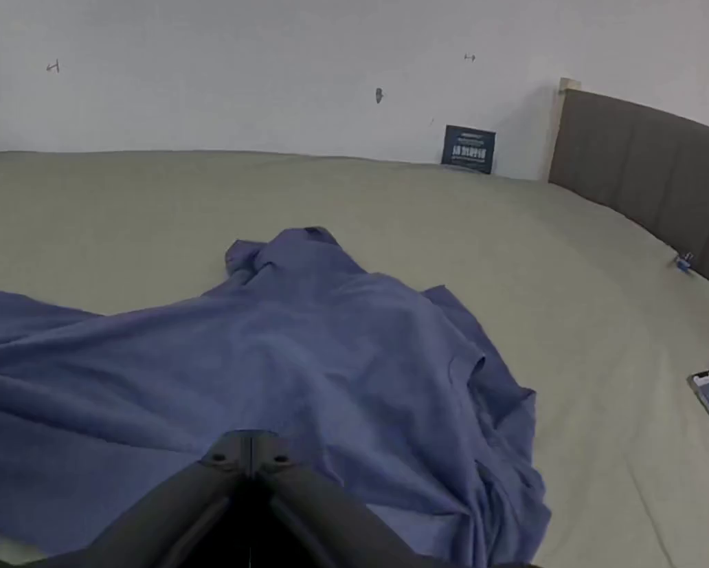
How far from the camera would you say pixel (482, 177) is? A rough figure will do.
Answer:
41 in
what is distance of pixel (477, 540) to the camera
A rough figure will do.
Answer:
8 in
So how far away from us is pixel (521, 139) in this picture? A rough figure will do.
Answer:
46 in
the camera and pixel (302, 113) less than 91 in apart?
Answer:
yes
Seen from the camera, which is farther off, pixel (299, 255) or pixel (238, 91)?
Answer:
pixel (238, 91)
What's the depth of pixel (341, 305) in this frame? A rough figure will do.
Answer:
15 in
